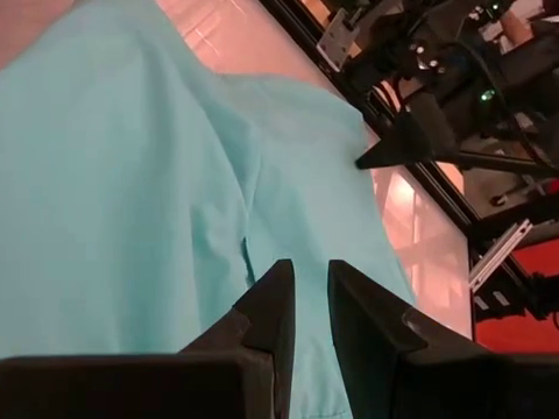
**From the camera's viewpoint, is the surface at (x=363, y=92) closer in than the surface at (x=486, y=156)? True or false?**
False

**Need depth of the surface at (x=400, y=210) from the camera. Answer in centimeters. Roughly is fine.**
About 59cm

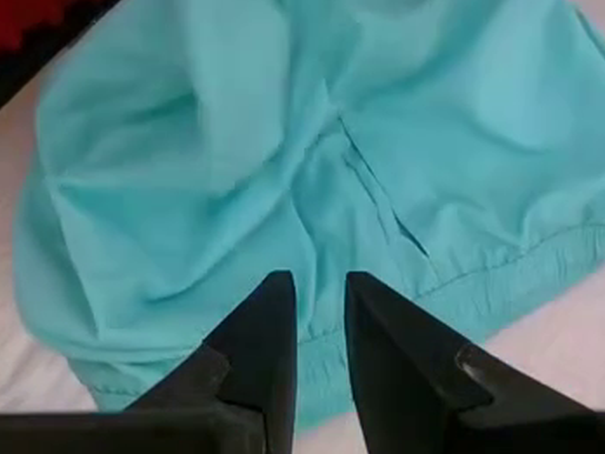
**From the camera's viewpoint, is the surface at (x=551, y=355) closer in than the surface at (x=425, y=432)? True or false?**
False

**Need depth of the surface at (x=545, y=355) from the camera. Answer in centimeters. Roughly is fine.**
About 39cm

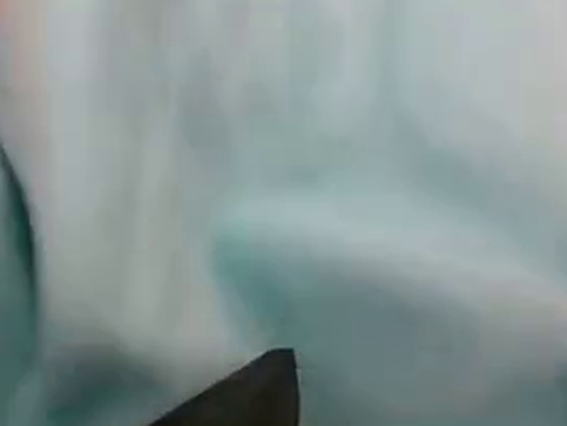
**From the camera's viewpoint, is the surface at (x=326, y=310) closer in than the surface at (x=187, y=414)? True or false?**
False

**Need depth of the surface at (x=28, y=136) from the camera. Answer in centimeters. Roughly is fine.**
About 12cm

